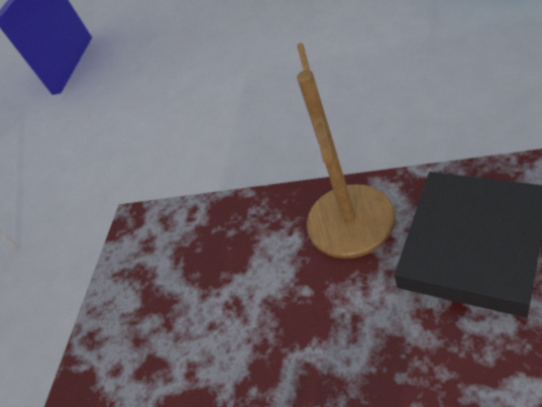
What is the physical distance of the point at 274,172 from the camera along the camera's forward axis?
1909 mm

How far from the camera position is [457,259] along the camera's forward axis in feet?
2.37

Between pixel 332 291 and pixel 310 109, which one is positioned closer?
pixel 310 109

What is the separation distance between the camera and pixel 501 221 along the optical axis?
29.06 inches

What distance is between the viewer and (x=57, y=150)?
2.43 m

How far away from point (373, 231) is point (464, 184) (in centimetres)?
15.7

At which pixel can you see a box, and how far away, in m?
(475, 241), 0.730 m

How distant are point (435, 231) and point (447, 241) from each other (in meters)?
0.03

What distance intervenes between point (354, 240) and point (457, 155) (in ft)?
3.35

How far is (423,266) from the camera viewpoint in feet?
2.40

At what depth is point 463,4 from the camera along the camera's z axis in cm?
220.7

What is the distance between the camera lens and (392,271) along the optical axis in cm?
78.6

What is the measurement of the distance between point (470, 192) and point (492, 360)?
250 mm

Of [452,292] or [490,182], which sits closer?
[452,292]

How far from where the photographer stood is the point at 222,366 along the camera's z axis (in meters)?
0.77

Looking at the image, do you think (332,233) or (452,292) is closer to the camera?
(452,292)

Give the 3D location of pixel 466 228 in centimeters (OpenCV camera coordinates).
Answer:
(28.4, 3.7, 74.8)

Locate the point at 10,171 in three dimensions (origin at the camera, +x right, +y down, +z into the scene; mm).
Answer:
(-1215, -151, 2443)
